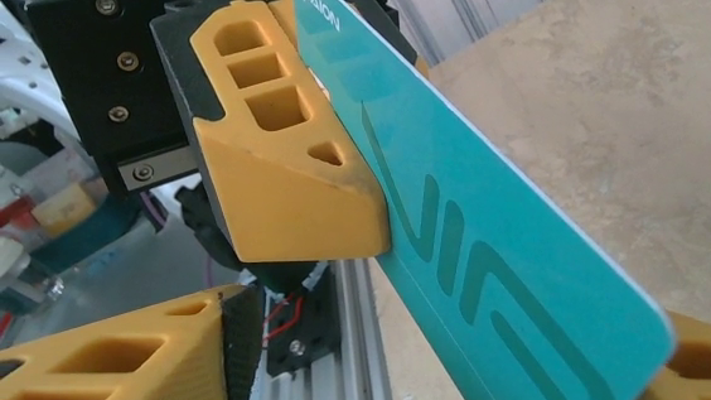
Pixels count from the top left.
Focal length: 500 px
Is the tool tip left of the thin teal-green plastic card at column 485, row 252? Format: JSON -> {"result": true}
